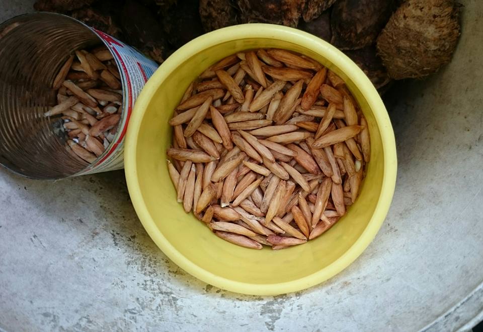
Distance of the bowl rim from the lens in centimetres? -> 32.6
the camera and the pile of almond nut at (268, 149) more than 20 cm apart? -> yes
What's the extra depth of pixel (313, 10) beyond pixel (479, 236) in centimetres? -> 5.1
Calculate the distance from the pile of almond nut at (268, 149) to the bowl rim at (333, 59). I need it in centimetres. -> 6.2
